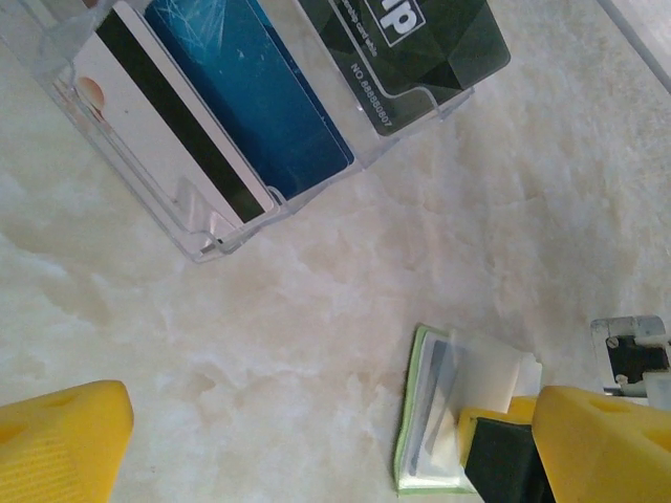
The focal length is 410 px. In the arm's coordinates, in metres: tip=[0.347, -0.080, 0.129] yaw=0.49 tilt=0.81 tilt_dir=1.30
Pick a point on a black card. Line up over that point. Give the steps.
Black card: pixel (409, 53)
Going straight down, the gripper lands at: (183, 349)
Offset right in the image ≈ 0.050 m
Offset up in the image ≈ 0.113 m
Image right, in the arm's axes = (cos(yaw), sin(yaw)) = (cos(0.49), sin(0.49)) = (0.882, 0.471)
Image up, in the arm's axes = (-sin(yaw), cos(yaw)) = (-0.471, 0.882)
Move = offset right * image right + offset up * image up = 0.050 * (0.882, 0.471) + 0.113 * (-0.471, 0.882) = (-0.009, 0.123) m
Goal = tip + move = (0.347, -0.080) + (-0.009, 0.123) = (0.338, 0.043) m
Length of the move = sqrt((-0.009)^2 + 0.123^2) = 0.123 m
Lined up already (within 0.02 m)? 0.123 >= 0.02, so no
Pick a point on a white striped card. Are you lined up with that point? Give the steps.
White striped card: pixel (169, 137)
Going straight down, the gripper lands at: (183, 349)
Offset right in the image ≈ -0.018 m
Offset up in the image ≈ 0.085 m
Image right, in the arm's axes = (cos(yaw), sin(yaw)) = (cos(0.49), sin(0.49)) = (0.882, 0.471)
Image up, in the arm's axes = (-sin(yaw), cos(yaw)) = (-0.471, 0.882)
Move = offset right * image right + offset up * image up = -0.018 * (0.882, 0.471) + 0.085 * (-0.471, 0.882) = (-0.056, 0.066) m
Goal = tip + move = (0.347, -0.080) + (-0.056, 0.066) = (0.291, -0.014) m
Length of the move = sqrt((-0.056)^2 + 0.066^2) = 0.087 m
Lined up (within 0.02 m)? 0.087 >= 0.02, so no
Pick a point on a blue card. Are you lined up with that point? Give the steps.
Blue card: pixel (253, 94)
Going straight down, the gripper lands at: (183, 349)
Offset right in the image ≈ 0.004 m
Offset up in the image ≈ 0.097 m
Image right, in the arm's axes = (cos(yaw), sin(yaw)) = (cos(0.49), sin(0.49)) = (0.882, 0.471)
Image up, in the arm's axes = (-sin(yaw), cos(yaw)) = (-0.471, 0.882)
Move = offset right * image right + offset up * image up = 0.004 * (0.882, 0.471) + 0.097 * (-0.471, 0.882) = (-0.042, 0.087) m
Goal = tip + move = (0.347, -0.080) + (-0.042, 0.087) = (0.305, 0.007) m
Length of the move = sqrt((-0.042)^2 + 0.087^2) = 0.097 m
Lined up (within 0.02 m)? 0.097 >= 0.02, so no
